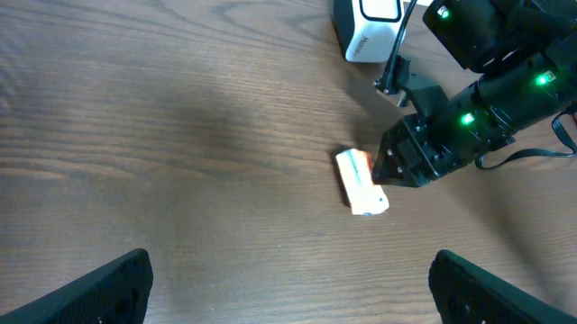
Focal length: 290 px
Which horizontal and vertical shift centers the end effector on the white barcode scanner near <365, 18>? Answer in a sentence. Jog 102 millimetres right and 74 millimetres up.
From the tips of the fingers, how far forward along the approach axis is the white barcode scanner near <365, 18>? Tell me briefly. Still 376 millimetres.
